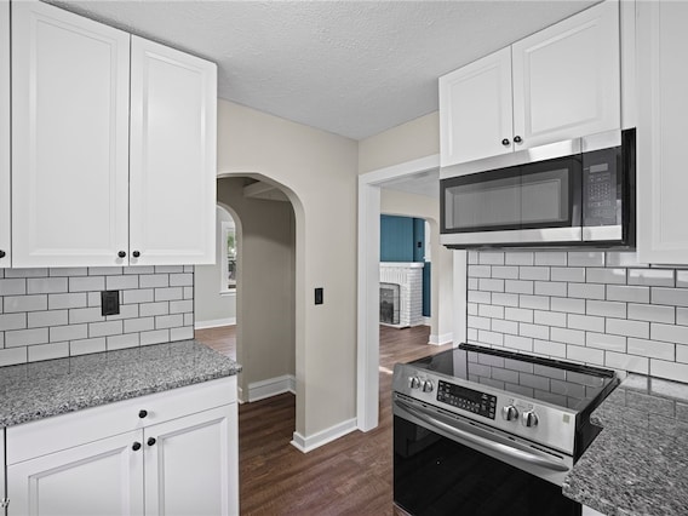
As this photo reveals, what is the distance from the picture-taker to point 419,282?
7683 mm

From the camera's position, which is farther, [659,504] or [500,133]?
[500,133]

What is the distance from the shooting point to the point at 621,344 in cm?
172

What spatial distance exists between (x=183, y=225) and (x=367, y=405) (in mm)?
2105

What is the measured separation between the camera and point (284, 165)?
2.59 m

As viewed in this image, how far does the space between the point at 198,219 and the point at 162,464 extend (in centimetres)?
107

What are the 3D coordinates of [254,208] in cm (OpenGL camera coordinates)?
(-91, 50, -373)

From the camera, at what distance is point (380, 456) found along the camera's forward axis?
8.75 feet

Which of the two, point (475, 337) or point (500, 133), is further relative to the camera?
point (475, 337)

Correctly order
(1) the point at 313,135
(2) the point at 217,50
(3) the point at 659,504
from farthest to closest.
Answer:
1. (1) the point at 313,135
2. (2) the point at 217,50
3. (3) the point at 659,504

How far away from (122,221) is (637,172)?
201 cm

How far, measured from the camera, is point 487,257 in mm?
2230

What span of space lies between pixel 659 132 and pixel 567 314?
0.93m

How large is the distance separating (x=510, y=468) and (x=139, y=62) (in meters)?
2.28

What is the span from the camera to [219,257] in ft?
23.5

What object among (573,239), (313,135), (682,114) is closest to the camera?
(682,114)

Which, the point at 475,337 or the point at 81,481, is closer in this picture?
the point at 81,481

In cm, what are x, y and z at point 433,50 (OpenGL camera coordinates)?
(41, 97, -174)

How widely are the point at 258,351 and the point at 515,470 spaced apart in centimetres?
275

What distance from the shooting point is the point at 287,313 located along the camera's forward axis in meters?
3.96

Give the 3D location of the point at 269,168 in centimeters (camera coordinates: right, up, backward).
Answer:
(-51, 61, -251)

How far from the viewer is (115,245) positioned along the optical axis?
1560 millimetres

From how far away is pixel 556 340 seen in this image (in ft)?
6.33
